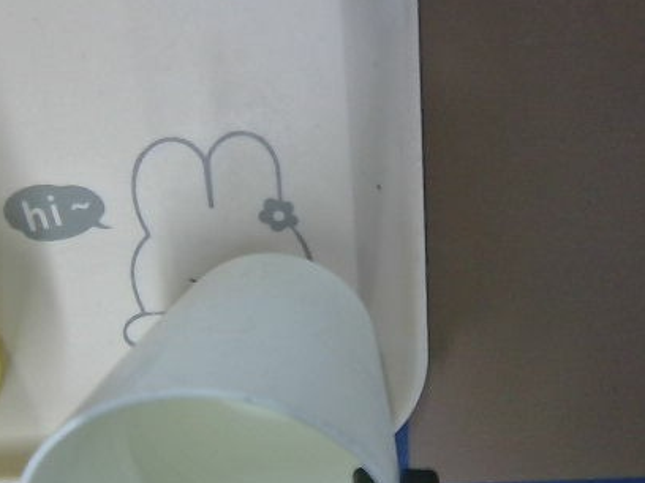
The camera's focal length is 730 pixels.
the surface at (187,234) to the surface at (328,218) straight line	4.1 centimetres.
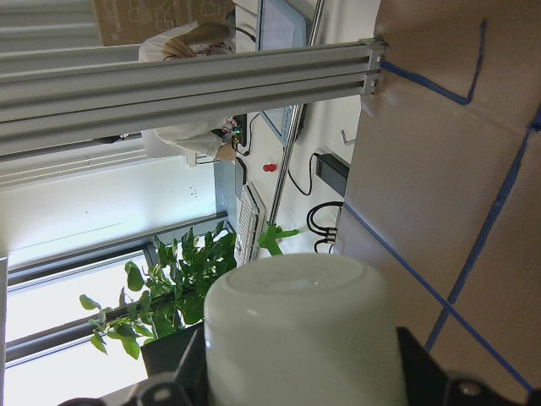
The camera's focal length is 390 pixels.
the surface at (424,271) to the surface at (381,342) straight line	46.5 centimetres.
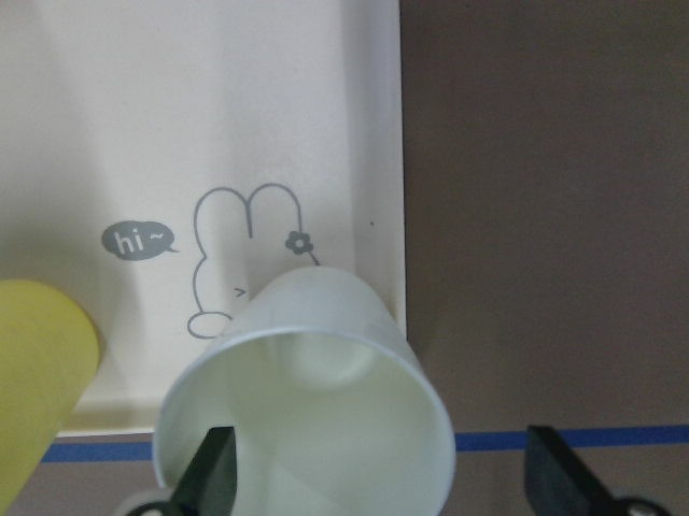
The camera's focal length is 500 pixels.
the surface at (311,144) to the surface at (506,361) straight line	12.4 centimetres.
